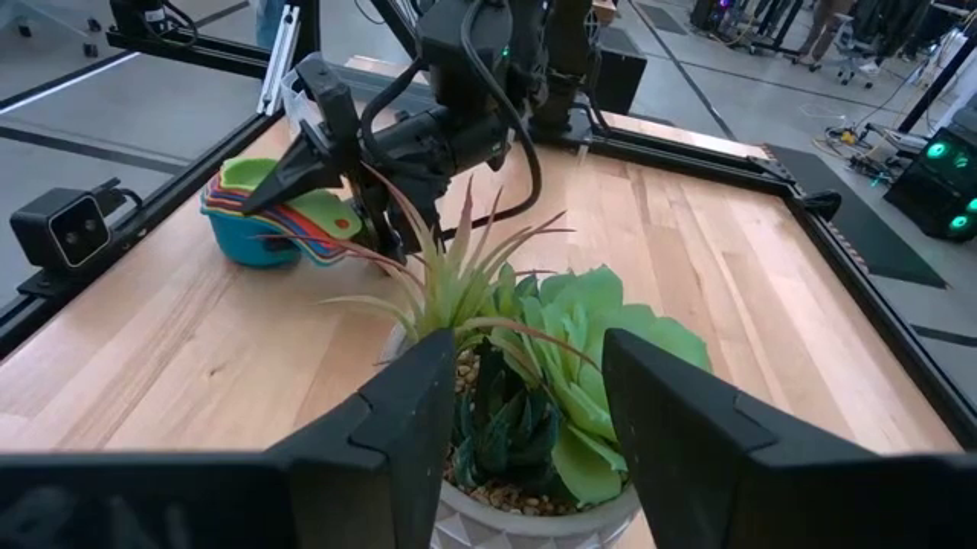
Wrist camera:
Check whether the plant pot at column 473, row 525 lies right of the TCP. no
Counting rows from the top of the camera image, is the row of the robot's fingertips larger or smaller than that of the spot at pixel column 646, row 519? smaller
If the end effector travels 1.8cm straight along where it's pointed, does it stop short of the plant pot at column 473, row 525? yes
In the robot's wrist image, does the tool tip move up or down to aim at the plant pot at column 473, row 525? down
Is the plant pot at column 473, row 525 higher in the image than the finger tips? no
